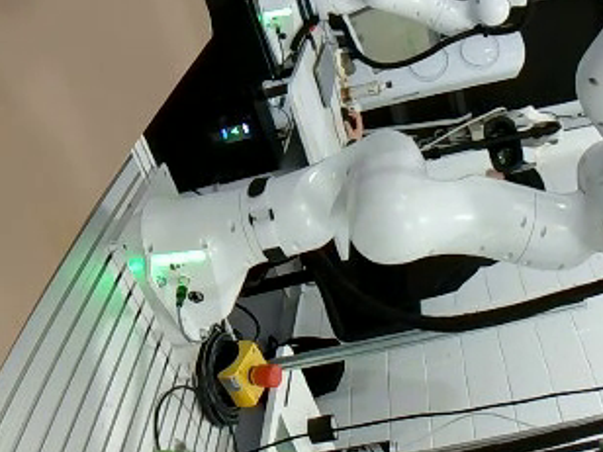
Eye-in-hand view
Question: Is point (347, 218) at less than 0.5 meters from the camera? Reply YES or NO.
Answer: NO

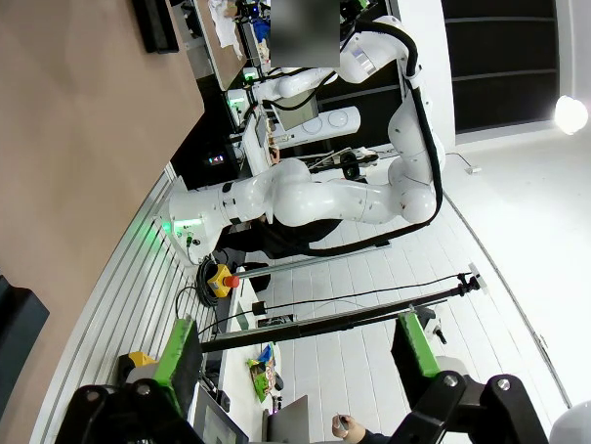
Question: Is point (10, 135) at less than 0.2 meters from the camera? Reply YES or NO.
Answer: NO

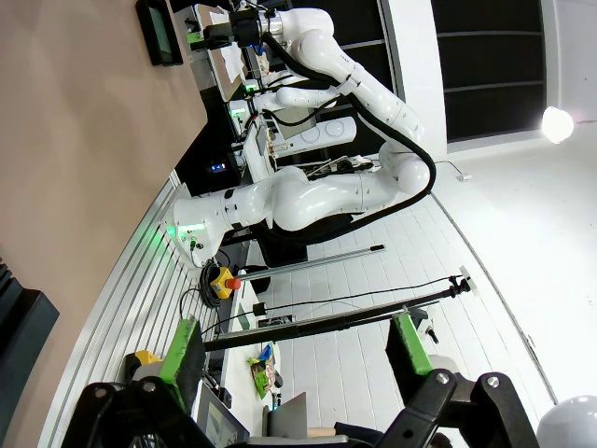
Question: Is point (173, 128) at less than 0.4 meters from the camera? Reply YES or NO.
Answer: NO

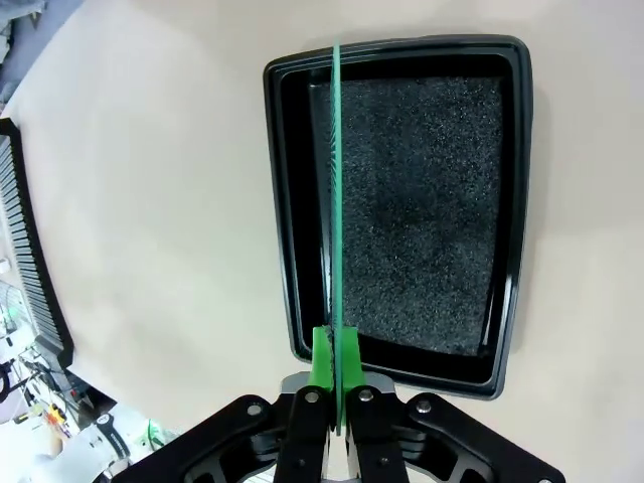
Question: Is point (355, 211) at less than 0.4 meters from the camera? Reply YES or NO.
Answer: YES

